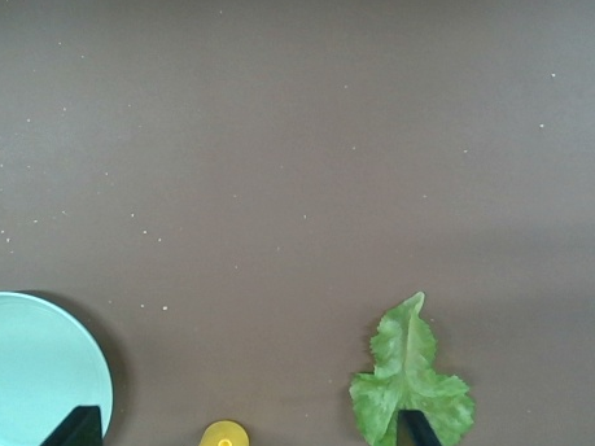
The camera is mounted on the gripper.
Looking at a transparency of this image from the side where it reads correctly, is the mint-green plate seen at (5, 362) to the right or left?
left

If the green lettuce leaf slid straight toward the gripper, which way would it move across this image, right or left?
left

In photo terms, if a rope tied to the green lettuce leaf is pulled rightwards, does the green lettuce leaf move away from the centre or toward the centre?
away from the centre

